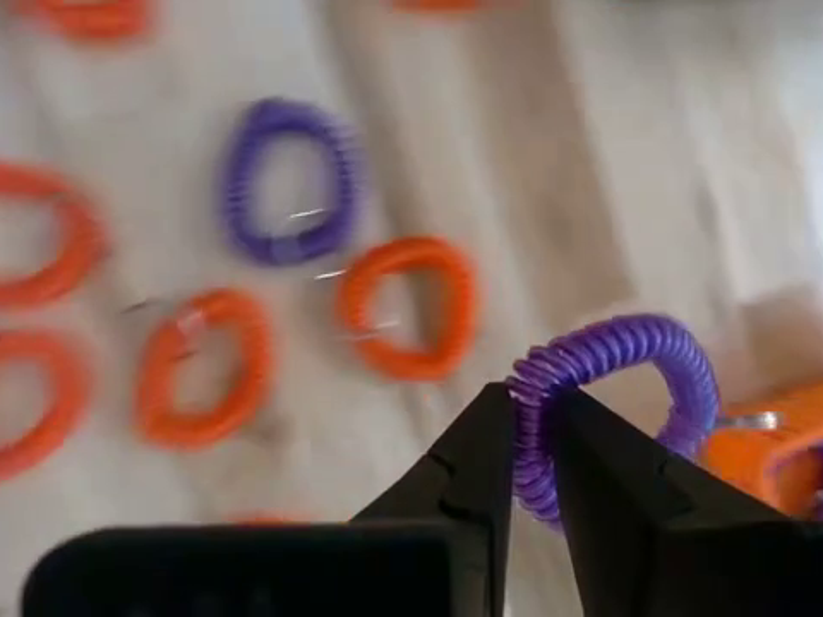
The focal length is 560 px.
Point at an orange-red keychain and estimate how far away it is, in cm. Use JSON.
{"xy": [408, 254], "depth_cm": 19.9}
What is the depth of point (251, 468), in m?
0.20
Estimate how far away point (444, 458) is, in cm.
7.2
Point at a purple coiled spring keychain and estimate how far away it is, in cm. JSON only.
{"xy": [275, 119], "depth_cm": 18.9}
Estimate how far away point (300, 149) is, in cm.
19.6
